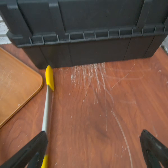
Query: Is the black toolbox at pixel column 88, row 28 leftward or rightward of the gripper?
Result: left
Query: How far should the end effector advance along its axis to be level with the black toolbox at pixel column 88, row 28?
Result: 174 mm
